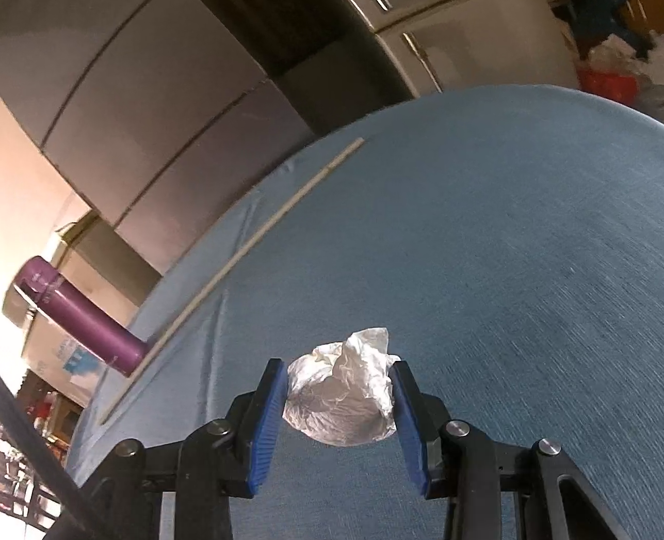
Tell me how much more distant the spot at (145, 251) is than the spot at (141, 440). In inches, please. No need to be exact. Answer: Depth difference is 20 in.
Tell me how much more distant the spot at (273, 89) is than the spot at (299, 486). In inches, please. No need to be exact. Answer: Depth difference is 18 in.
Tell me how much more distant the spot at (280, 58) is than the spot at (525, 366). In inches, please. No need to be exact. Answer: Depth difference is 40 in.
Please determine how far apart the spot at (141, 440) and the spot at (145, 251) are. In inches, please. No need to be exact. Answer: Roughly 26 in in a straight line.
